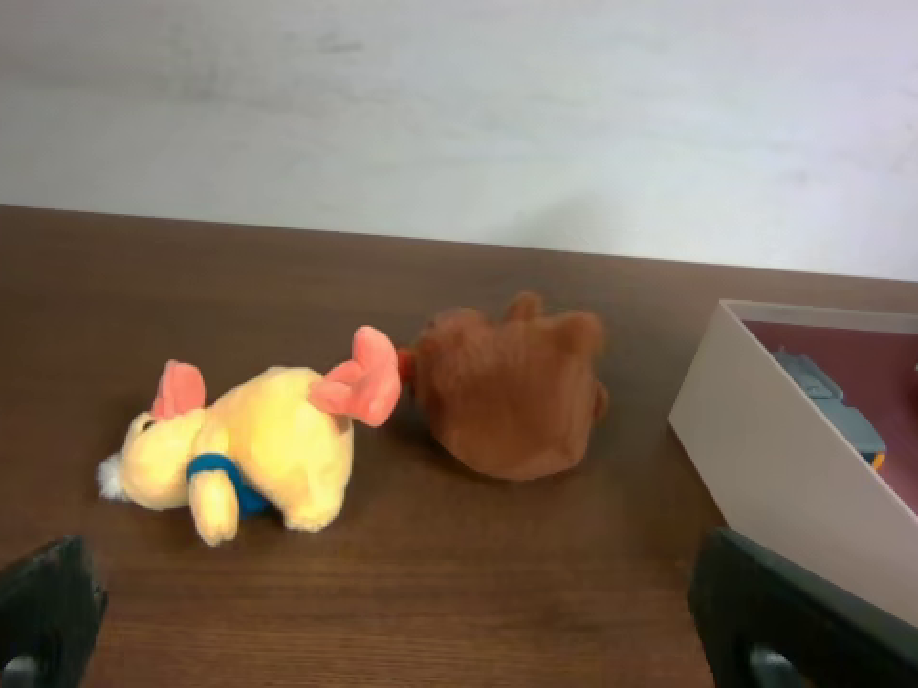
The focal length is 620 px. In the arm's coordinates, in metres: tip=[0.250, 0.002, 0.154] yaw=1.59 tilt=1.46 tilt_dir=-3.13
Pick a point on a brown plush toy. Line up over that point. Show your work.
Brown plush toy: pixel (500, 375)
Spot straight below the gripper: below the image
Offset right in the image ≈ 0.062 m
Offset up in the image ≈ 0.207 m
Image right, in the arm's axes = (cos(yaw), sin(yaw)) = (cos(1.59), sin(1.59)) = (-0.019, 1.000)
Image up, in the arm's axes = (-sin(yaw), cos(yaw)) = (-1.000, -0.019)
Move = offset right * image right + offset up * image up = 0.062 * (-0.019, 1.000) + 0.207 * (-1.000, -0.019) = (-0.208, 0.058) m
New position = tip + move = (0.250, 0.002) + (-0.208, 0.058) = (0.042, 0.060) m
Distance to move = sqrt((-0.208)^2 + 0.058^2) = 0.216 m
Lined up before moving (within 0.02 m)? 0.216 >= 0.02, so no
